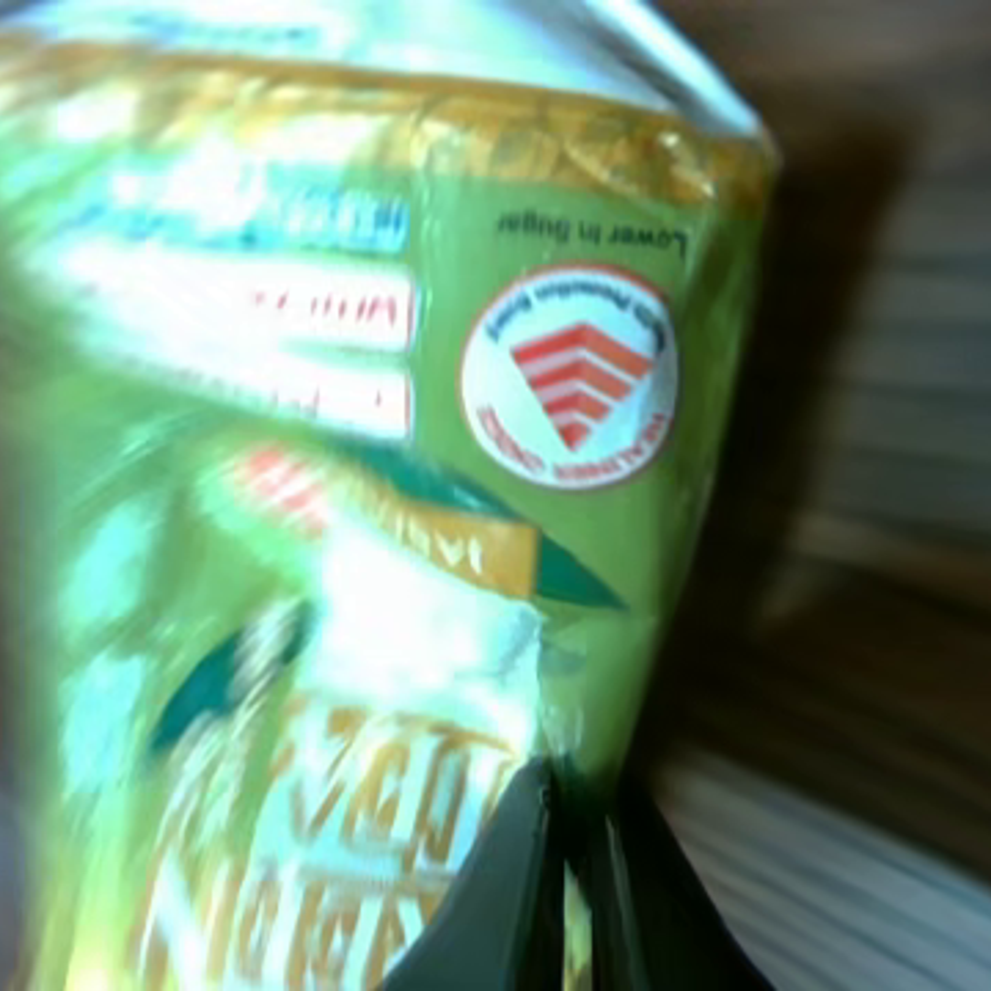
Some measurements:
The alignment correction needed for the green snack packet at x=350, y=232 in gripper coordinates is 2.8cm to the left and 5.4cm up.
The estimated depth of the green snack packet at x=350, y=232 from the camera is 11.0cm.
